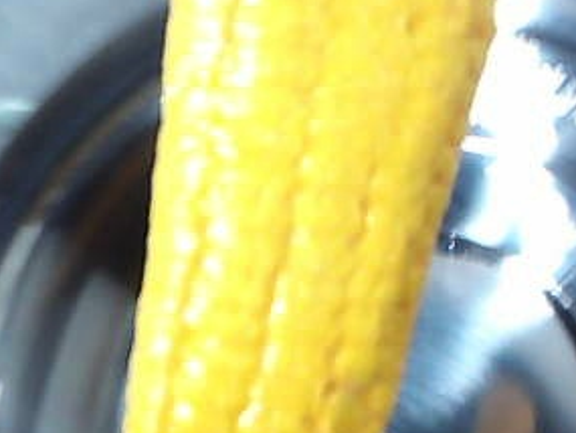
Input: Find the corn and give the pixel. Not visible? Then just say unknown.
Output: 310,217
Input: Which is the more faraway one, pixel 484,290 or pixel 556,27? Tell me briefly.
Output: Pixel 484,290, I'd say.
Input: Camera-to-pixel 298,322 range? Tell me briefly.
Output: About 0.099 m from the camera.
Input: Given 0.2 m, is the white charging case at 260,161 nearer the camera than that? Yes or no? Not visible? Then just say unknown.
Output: unknown
